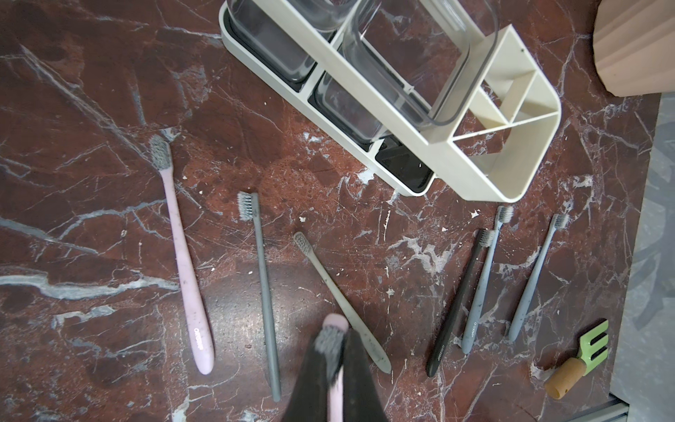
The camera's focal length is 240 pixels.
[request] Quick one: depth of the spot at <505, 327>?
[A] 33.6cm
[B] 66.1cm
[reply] A
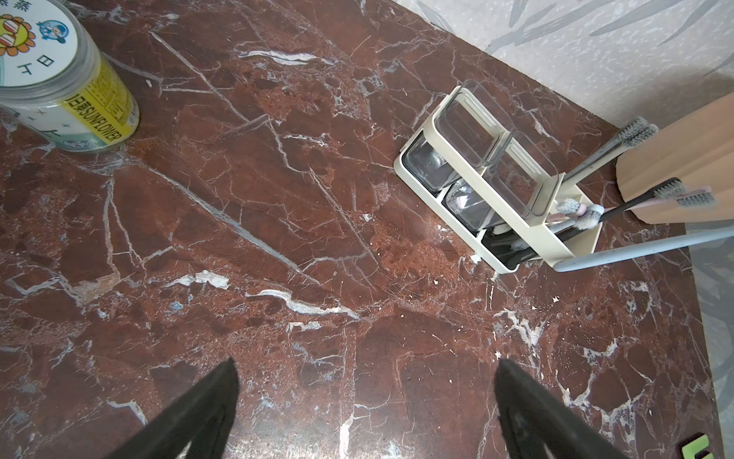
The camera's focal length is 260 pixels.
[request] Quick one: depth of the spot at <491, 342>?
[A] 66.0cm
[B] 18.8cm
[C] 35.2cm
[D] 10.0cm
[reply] C
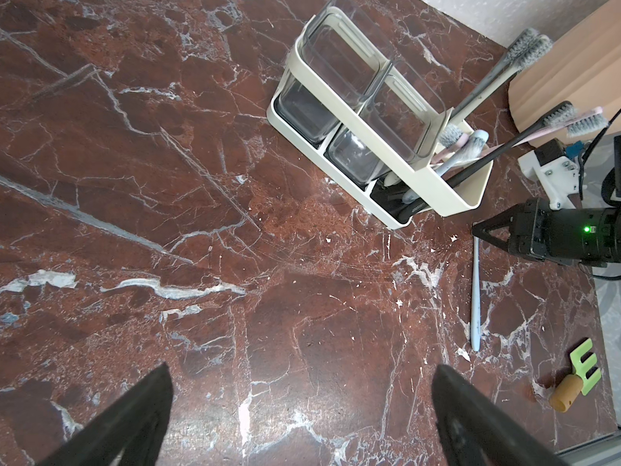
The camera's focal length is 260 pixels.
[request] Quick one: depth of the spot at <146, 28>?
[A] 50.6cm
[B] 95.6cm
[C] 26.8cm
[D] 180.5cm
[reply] C
